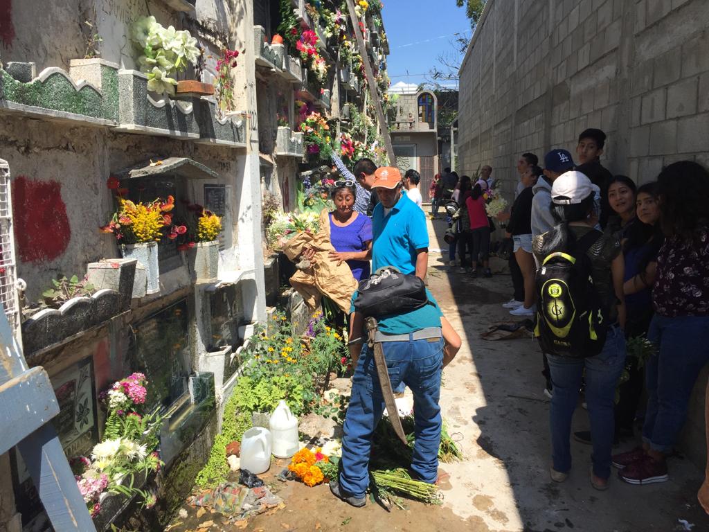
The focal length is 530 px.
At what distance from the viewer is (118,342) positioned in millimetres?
3076

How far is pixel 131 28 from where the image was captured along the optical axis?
10.5 ft

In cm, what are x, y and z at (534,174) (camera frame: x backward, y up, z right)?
(-655, 114, 225)

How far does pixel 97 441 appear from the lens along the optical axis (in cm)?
288

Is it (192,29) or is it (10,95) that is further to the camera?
(192,29)

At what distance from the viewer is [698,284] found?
3.12 meters

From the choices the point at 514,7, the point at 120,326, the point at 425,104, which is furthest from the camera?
the point at 425,104

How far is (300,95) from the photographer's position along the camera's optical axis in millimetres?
7602

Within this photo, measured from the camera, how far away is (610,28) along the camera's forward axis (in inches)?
213

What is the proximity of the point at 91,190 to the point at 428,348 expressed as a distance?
2073 millimetres

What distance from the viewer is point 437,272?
10.7 m

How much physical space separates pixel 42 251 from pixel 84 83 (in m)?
0.82

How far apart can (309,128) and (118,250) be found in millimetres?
5084

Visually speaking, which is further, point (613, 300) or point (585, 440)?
point (585, 440)

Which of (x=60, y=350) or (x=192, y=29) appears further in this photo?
(x=192, y=29)

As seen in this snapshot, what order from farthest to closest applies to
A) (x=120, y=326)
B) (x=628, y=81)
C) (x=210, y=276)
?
(x=628, y=81) → (x=210, y=276) → (x=120, y=326)

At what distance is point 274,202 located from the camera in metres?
6.30

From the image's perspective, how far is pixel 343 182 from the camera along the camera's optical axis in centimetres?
493

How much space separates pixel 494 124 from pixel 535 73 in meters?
4.66

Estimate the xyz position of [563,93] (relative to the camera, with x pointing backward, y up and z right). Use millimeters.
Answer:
(-7156, 2342, 2851)

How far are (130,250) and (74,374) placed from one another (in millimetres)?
721

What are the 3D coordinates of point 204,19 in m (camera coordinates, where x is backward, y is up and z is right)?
(-4.26, 2.00, -1.22)

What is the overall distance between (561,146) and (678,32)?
10.9 ft
